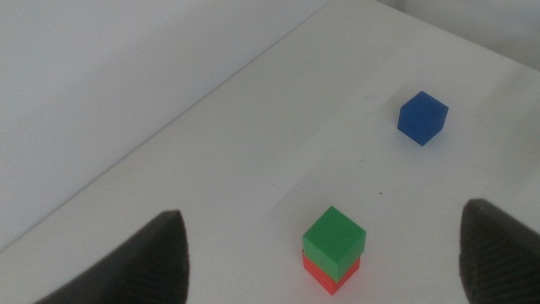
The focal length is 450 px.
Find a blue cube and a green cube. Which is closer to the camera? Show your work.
Blue cube: pixel (423, 111), depth ≈ 66.6 cm
Green cube: pixel (335, 235), depth ≈ 48.5 cm
Depths: 48.5 < 66.6
Closer: green cube
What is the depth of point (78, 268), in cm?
59.5
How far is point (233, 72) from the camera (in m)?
0.787
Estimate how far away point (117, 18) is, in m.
0.569
